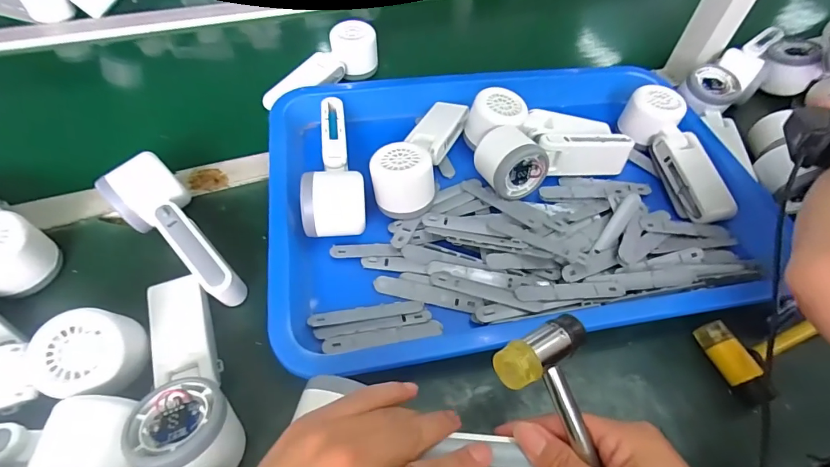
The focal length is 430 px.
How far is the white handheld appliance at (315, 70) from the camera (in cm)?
52.4
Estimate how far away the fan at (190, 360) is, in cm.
30.1
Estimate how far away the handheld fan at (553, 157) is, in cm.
43.4
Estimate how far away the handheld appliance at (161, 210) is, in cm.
36.2
